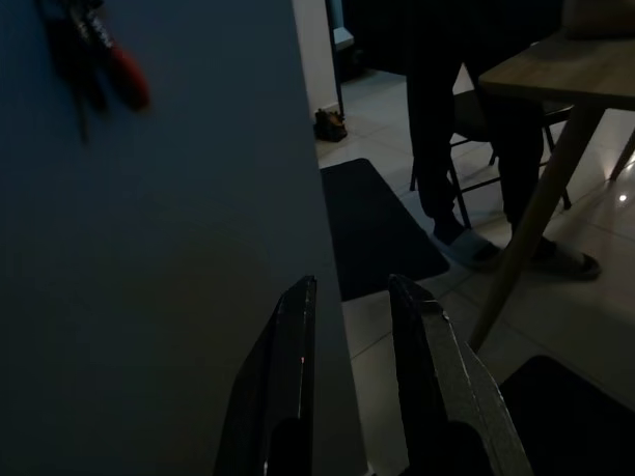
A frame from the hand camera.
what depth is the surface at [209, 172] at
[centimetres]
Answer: Approx. 33.5 cm.
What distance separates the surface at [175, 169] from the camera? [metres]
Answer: Approx. 0.319 m.
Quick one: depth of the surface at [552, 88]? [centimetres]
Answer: Approx. 56.5 cm.
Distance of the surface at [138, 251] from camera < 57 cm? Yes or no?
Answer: Yes.
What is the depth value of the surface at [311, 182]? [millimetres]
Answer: Approx. 398 mm.
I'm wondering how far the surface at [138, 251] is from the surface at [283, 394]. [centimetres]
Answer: Approx. 29.5 cm.
